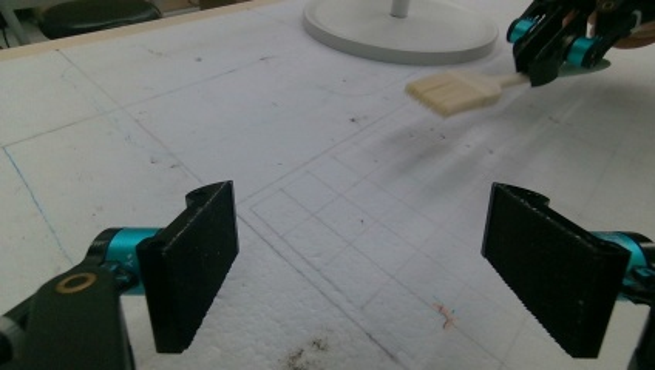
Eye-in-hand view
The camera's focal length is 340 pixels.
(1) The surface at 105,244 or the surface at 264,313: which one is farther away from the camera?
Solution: The surface at 264,313.
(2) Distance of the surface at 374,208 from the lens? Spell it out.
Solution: Seventeen centimetres.
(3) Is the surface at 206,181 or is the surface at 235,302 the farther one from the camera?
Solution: The surface at 206,181.
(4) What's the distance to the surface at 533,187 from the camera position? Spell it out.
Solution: Eighteen centimetres.
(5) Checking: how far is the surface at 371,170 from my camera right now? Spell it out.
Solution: Nineteen centimetres.
